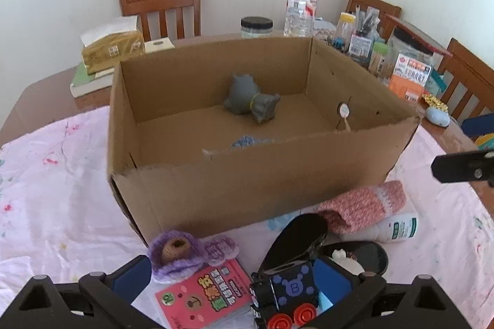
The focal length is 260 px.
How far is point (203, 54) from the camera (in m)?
0.304
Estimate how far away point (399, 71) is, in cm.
37.8
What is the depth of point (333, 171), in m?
0.220
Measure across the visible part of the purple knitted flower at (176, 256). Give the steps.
Actual size ≈ 3.9 cm
Opposite edges: (168, 231), (184, 278)
Size in the image = √((184 - 168)² + (278 - 231)²) = 50 px
